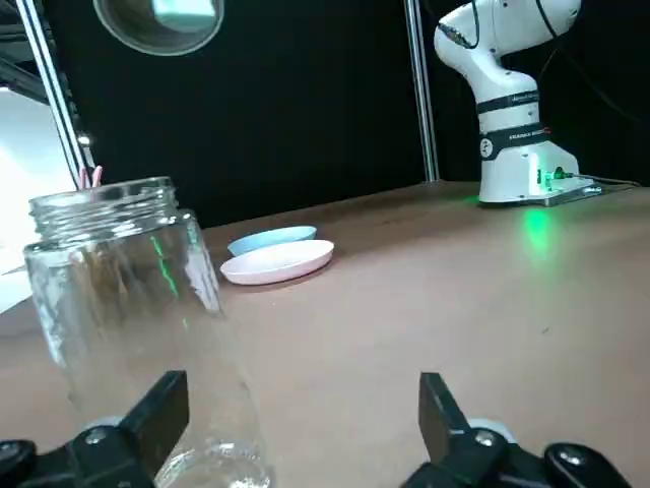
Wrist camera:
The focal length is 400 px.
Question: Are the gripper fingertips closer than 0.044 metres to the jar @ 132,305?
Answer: No.

